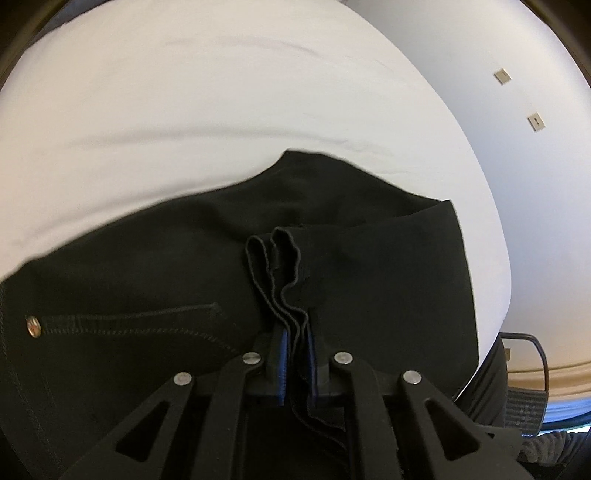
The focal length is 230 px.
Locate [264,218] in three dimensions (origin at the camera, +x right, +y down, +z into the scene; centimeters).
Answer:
(-1.7, -2.0, 12.2)

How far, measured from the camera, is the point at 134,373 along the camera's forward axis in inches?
3.12

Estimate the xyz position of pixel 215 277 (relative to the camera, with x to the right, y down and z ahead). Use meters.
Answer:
(-0.039, 0.011, 0.106)

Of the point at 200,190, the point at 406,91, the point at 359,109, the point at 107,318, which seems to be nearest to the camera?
the point at 107,318

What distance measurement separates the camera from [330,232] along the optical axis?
0.13m

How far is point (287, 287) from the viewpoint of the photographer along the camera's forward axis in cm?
11.3

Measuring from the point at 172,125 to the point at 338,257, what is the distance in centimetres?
14.6

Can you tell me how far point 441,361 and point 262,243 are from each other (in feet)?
0.62

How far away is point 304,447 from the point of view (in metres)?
0.10

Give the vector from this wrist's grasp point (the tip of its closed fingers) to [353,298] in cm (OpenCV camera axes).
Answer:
(3.7, -0.8, 0.7)

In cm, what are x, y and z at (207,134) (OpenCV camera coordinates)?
(-6.1, -8.4, 13.2)

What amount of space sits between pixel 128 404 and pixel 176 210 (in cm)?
10.6

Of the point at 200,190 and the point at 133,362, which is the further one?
the point at 200,190

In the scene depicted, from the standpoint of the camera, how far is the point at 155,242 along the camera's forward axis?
0.322 ft

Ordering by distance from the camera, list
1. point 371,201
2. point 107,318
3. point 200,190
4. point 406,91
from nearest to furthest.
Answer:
1. point 107,318
2. point 200,190
3. point 371,201
4. point 406,91

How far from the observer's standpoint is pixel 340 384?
6.8 centimetres

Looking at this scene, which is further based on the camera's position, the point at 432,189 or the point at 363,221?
the point at 432,189

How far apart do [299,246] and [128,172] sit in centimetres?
11.5

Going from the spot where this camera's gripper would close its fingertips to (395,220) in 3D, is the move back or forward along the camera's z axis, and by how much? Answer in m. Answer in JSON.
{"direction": "forward", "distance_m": 0.031}

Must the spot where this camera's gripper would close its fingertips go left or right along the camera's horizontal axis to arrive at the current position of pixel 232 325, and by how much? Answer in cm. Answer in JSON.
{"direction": "left", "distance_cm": 3.0}

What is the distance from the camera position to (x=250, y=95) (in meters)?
0.16

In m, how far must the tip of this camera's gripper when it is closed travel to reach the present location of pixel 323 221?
0.06

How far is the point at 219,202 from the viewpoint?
0.11 m

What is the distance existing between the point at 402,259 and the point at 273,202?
10.4 centimetres

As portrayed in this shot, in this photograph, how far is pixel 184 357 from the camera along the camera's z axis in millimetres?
90

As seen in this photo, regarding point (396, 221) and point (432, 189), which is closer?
point (396, 221)

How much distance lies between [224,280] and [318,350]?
0.06m
